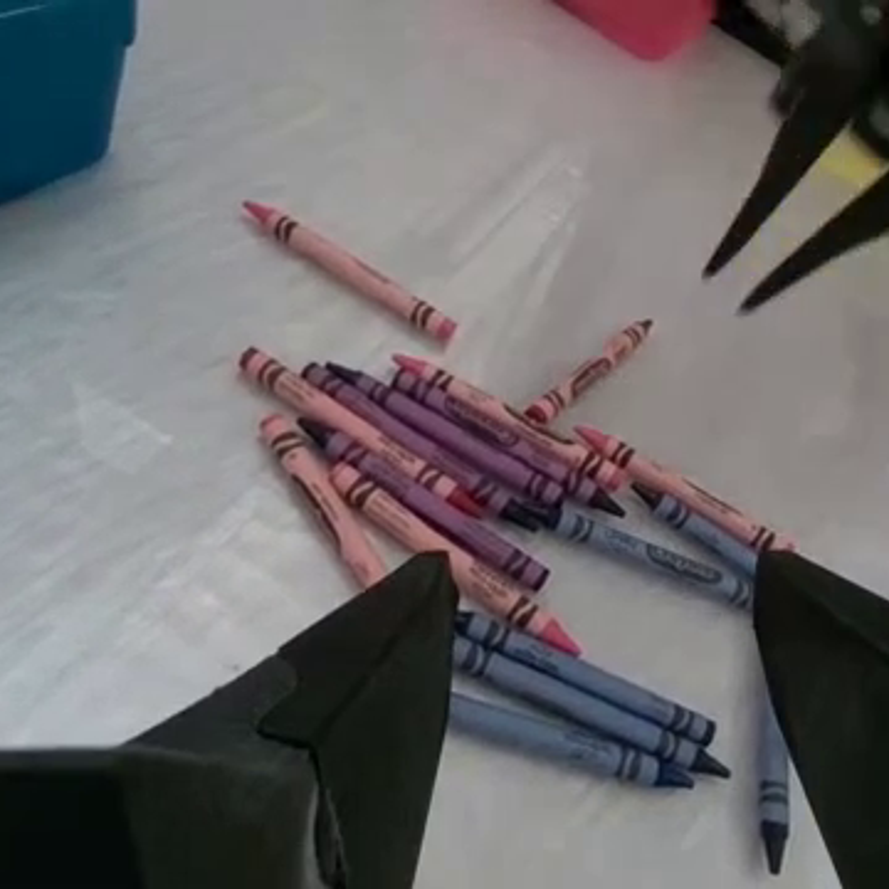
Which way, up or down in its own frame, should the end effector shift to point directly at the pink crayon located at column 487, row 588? The gripper should go down.
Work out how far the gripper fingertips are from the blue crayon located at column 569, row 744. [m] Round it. Approximately 0.12 m.
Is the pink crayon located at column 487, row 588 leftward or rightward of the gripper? It's left for the pink crayon located at column 487, row 588.
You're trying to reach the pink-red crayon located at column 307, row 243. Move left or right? For the pink-red crayon located at column 307, row 243, it's left.
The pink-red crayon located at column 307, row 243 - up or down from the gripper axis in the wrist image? In the picture, up.
